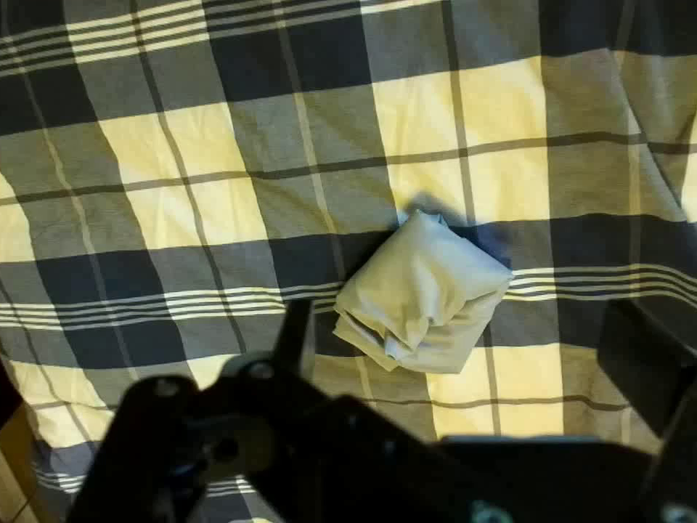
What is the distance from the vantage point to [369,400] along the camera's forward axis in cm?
68.5

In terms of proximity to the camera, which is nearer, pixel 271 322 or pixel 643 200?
pixel 643 200

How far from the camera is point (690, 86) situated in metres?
0.455

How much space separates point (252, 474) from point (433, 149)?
1.496ft

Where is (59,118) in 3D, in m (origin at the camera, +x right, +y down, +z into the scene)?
(-0.327, -0.162, 0.607)

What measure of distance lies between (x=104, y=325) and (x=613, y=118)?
652mm

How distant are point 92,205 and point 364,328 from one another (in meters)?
0.361

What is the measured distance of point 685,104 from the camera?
1.513ft

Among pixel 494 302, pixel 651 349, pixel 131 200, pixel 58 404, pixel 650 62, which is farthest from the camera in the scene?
pixel 58 404

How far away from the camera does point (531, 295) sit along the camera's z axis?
22.75 inches

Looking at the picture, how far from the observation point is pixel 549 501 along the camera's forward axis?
82mm

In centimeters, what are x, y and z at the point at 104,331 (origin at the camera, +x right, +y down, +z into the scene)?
(-33.2, 9.5, 72.7)

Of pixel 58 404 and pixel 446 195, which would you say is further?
pixel 58 404

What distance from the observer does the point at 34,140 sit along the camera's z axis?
627mm

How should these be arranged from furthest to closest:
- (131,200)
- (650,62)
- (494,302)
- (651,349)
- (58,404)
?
(58,404) > (131,200) > (494,302) > (650,62) > (651,349)

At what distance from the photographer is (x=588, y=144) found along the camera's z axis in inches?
19.39

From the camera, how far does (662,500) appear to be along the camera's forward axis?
0.232 ft

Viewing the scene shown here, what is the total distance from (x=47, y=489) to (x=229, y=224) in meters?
0.648

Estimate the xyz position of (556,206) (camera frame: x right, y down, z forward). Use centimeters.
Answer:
(20.7, -5.4, 52.7)

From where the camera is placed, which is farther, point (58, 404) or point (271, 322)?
point (58, 404)

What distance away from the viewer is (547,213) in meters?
0.533

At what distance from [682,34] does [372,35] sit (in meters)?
0.262

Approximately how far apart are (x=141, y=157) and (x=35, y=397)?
1.520 feet
